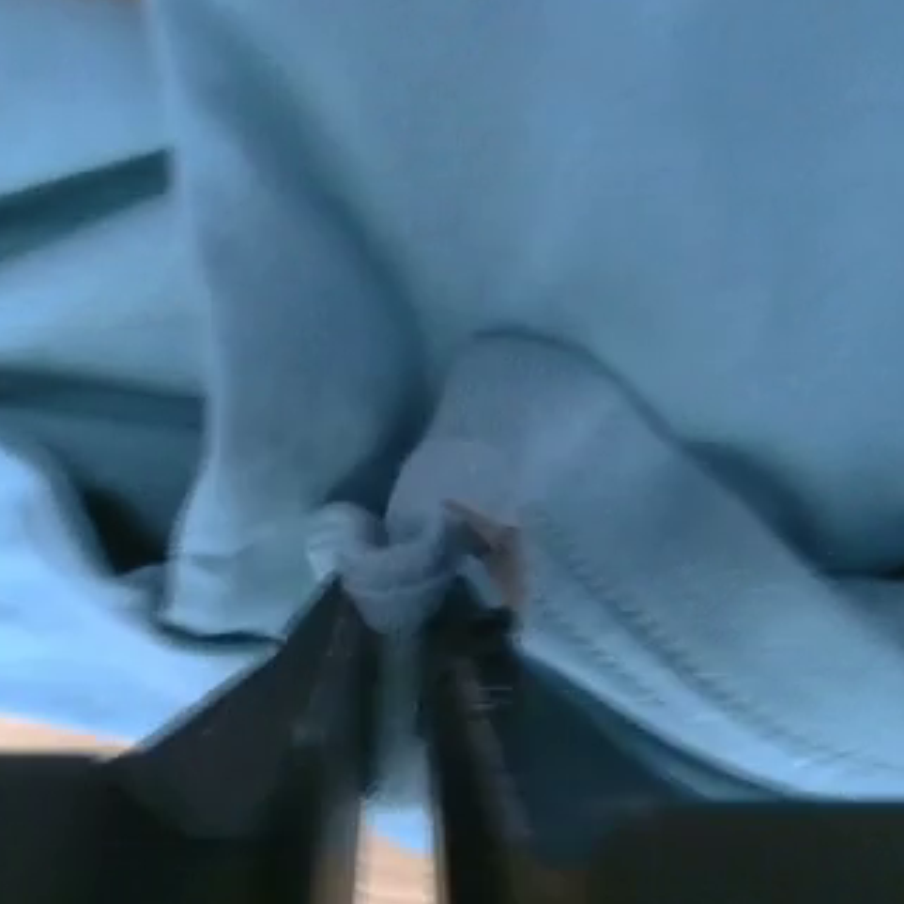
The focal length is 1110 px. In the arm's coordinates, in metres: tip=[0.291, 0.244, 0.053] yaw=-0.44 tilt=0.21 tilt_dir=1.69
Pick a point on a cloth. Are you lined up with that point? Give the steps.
Cloth: at (758, 195)
Going straight down, the gripper lands at: (394, 596)
Error right in the picture ~ 0.042 m
Error up in the picture ~ 0.046 m
Picture right, in the arm's axes = (cos(yaw), sin(yaw)) = (cos(-0.44), sin(-0.44)) = (0.905, -0.426)
Picture up, in the arm's axes = (-sin(yaw), cos(yaw)) = (0.426, 0.905)
Move = error right * picture right + error up * picture up = 0.042 * (0.905, -0.426) + 0.046 * (0.426, 0.905) = (0.058, 0.024) m
Goal = tip + move = (0.291, 0.244) + (0.058, 0.024) = (0.349, 0.268) m
Distance to move = sqrt(0.058**2 + 0.024**2) = 0.063 m
Lined up (within 0.02 m)? 0.063 >= 0.02, so no
